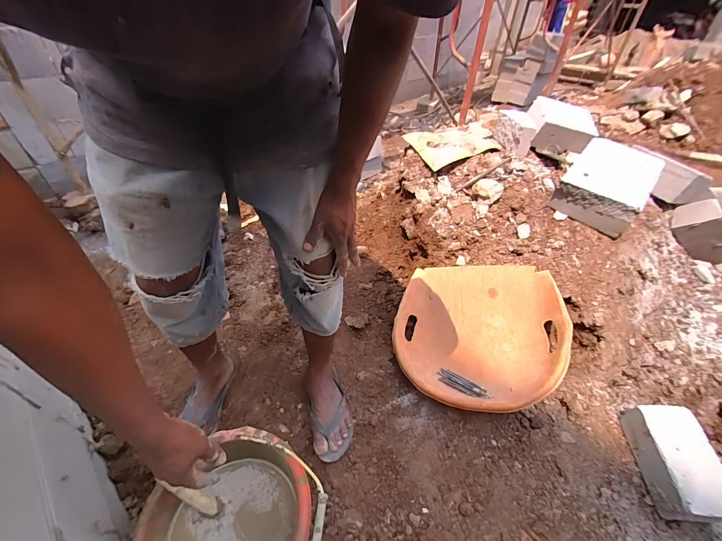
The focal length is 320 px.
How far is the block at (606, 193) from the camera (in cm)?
98.3
